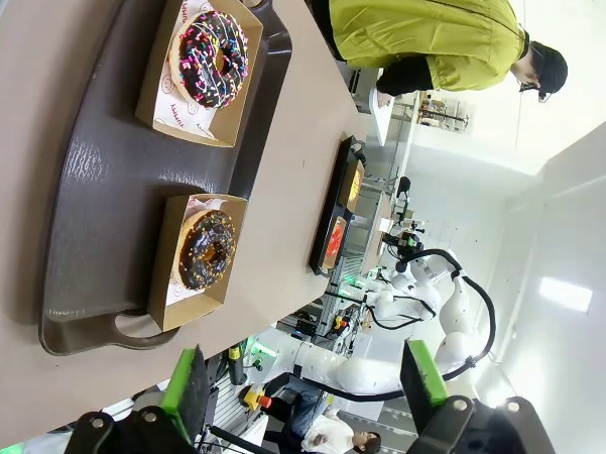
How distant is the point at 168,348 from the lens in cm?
42.2

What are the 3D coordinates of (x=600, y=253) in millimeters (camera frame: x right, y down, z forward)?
(2361, 201, 2202)

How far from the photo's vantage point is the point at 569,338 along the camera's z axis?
7.665 ft

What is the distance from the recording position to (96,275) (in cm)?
28.5

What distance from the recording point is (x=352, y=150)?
1.004 metres

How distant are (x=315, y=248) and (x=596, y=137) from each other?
3216 mm

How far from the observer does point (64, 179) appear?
0.748 ft

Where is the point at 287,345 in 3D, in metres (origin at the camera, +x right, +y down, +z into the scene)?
(-0.048, 0.377, 1.122)

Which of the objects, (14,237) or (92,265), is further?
(92,265)

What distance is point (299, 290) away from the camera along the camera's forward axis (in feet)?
3.076

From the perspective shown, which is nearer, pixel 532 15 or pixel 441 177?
pixel 532 15

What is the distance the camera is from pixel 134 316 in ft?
1.130

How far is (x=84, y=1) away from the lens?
0.193 m

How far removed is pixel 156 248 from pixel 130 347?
0.105m

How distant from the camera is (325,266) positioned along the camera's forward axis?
3.300 ft

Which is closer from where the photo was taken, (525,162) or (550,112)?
(550,112)

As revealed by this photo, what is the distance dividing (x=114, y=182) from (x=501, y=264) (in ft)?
15.824

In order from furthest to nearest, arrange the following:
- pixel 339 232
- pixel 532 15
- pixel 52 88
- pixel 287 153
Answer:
pixel 532 15
pixel 339 232
pixel 287 153
pixel 52 88

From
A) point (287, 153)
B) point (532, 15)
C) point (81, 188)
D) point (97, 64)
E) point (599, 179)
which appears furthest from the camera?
point (532, 15)

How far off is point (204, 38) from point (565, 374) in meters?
3.217

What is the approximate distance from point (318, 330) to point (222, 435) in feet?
6.351

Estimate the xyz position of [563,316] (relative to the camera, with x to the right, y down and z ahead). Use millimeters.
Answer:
(2265, 766, 2539)

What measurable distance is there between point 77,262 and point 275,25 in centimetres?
36.7
